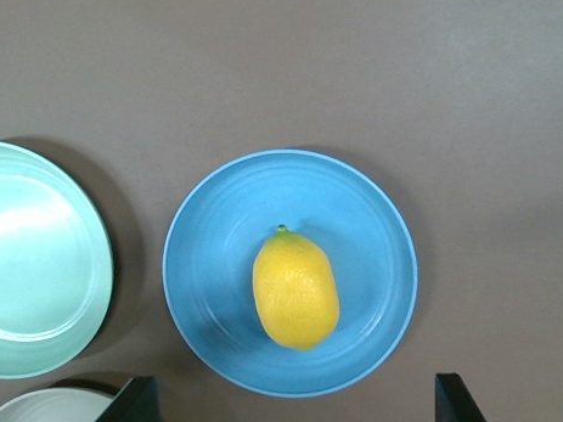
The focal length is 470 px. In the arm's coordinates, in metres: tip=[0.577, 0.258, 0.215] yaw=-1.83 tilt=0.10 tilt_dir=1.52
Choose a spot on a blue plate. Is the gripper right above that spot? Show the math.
Blue plate: pixel (310, 192)
Where the gripper would land: (338, 249)
Offset right in the image ≈ -0.021 m
Offset up in the image ≈ 0.044 m
Image right, in the arm's axes = (cos(yaw), sin(yaw)) = (cos(-1.83), sin(-1.83)) = (-0.256, -0.967)
Image up, in the arm's axes = (-sin(yaw), cos(yaw)) = (0.967, -0.256)
Move = offset right * image right + offset up * image up = -0.021 * (-0.256, -0.967) + 0.044 * (0.967, -0.256) = (0.048, 0.009) m
Goal = tip + move = (0.577, 0.258) + (0.048, 0.009) = (0.625, 0.267) m
Length of the move = sqrt(0.048^2 + 0.009^2) = 0.049 m
Lined up (within 0.02 m)? 0.049 >= 0.02, so no
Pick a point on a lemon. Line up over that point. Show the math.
Lemon: pixel (294, 287)
Where the gripper would land: (338, 249)
Offset right in the image ≈ -0.025 m
Offset up in the image ≈ -0.015 m
Image right, in the arm's axes = (cos(yaw), sin(yaw)) = (cos(-1.83), sin(-1.83)) = (-0.256, -0.967)
Image up, in the arm's axes = (-sin(yaw), cos(yaw)) = (0.967, -0.256)
Move = offset right * image right + offset up * image up = -0.025 * (-0.256, -0.967) + (-0.015) * (0.967, -0.256) = (-0.008, 0.028) m
Goal = tip + move = (0.577, 0.258) + (-0.008, 0.028) = (0.569, 0.286) m
Length of the move = sqrt((-0.008)^2 + 0.028^2) = 0.029 m
Lined up before the move (within 0.02 m)? 0.029 >= 0.02, so no
